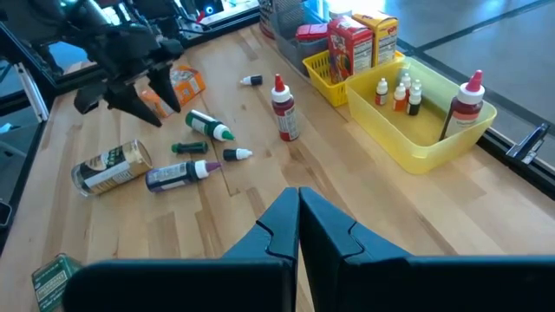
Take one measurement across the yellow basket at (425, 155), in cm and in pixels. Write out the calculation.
True span: about 18.8 cm
Edges: (379, 68), (463, 152)
Apparent span = sqrt((463 - 379)^2 + (152 - 68)^2) = 119 px
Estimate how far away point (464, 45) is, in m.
2.001
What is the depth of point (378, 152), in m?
0.430
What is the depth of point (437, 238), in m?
0.327
